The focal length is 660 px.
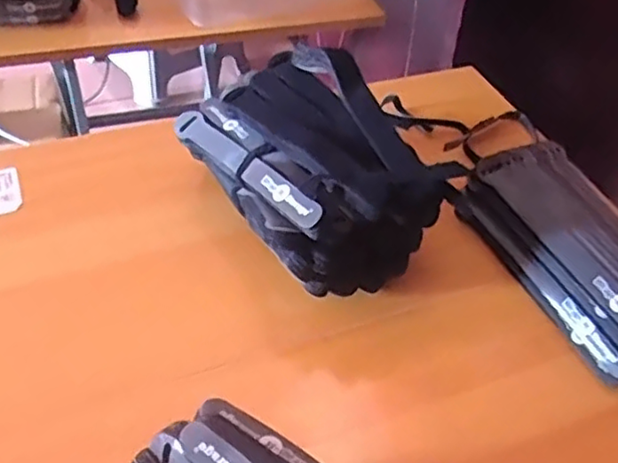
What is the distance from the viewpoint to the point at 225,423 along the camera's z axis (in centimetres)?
33.1

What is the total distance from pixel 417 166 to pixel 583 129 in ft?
4.23

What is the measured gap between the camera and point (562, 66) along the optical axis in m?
1.50

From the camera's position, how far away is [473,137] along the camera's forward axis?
0.65 m

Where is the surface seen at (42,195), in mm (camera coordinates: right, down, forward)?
(-234, -31, 579)

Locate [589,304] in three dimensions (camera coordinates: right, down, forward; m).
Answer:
(0.203, 0.053, 0.473)

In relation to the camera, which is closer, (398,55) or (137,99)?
(398,55)

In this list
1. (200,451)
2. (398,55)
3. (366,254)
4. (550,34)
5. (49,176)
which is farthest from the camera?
(550,34)

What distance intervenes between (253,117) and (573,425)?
1.094ft

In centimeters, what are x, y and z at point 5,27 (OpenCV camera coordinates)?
(-34.9, -23.6, 76.2)

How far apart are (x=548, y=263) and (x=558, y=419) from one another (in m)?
0.11

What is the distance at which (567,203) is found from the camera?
52.1 cm

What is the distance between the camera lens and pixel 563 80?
1.52 metres

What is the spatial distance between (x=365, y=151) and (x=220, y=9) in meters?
0.73

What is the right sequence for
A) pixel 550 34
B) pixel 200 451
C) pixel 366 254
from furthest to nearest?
1. pixel 550 34
2. pixel 366 254
3. pixel 200 451

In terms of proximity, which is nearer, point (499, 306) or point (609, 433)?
point (609, 433)

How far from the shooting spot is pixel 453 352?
19.88 inches

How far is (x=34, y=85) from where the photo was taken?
1.22 m

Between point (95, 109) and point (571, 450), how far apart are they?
1.39 m

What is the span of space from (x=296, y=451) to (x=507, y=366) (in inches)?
8.98

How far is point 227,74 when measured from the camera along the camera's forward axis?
1.65m

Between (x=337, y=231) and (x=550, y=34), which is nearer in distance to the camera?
(x=337, y=231)

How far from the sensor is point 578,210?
51.5 centimetres
